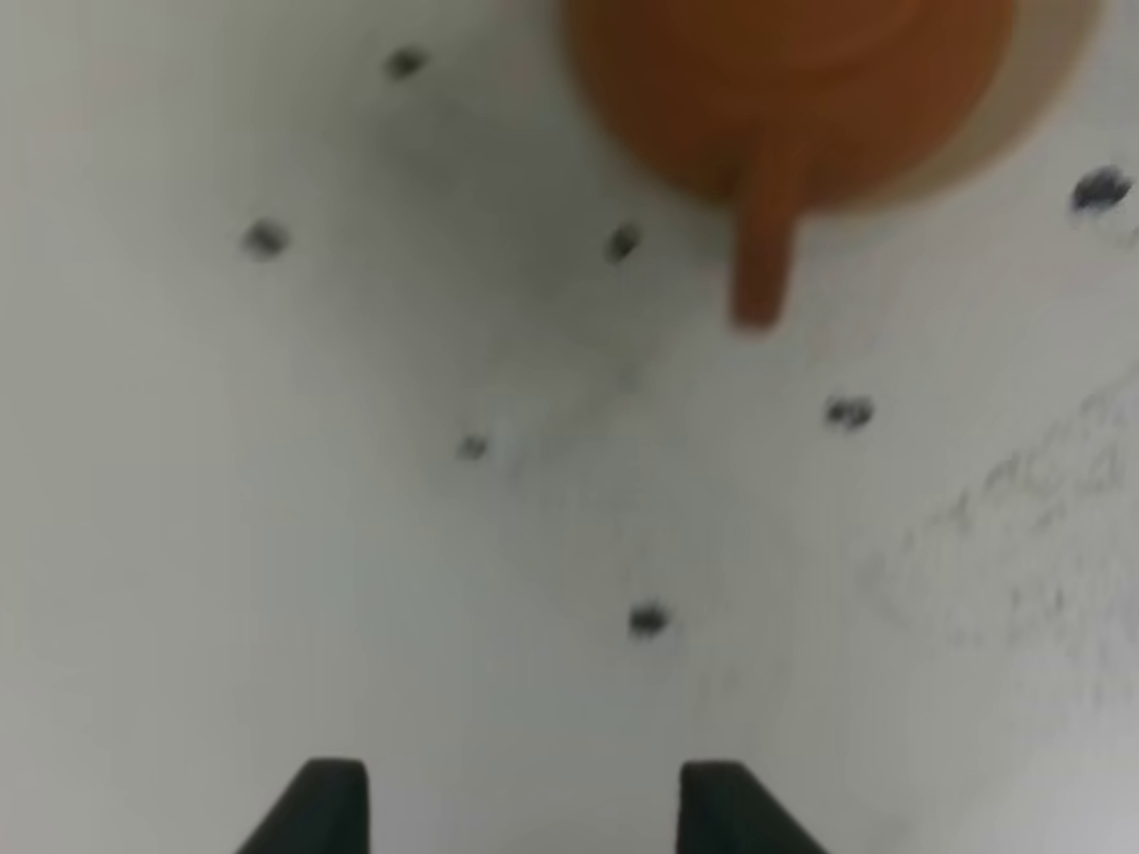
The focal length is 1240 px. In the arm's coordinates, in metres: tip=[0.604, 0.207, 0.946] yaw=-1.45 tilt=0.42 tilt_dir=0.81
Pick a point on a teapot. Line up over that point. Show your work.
Teapot: at (797, 70)
Going straight down, the gripper lands at: (718, 559)
Offset right in the picture ≈ 0.018 m
Offset up in the picture ≈ 0.110 m
Picture right, in the arm's axes = (cos(yaw), sin(yaw)) = (cos(-1.45), sin(-1.45)) = (0.121, -0.993)
Picture up, in the arm's axes = (-sin(yaw), cos(yaw)) = (0.993, 0.121)
Move = offset right × picture right + offset up × picture up = 0.018 × (0.121, -0.993) + 0.110 × (0.993, 0.121) = (0.111, -0.005) m
Target = tip + move = (0.604, 0.207) + (0.111, -0.005) = (0.715, 0.202) m
Distance to move = √(0.111² + (-0.005)²) = 0.111 m
Lined up before the move (within 0.02 m)? 0.111 ≥ 0.02, so no
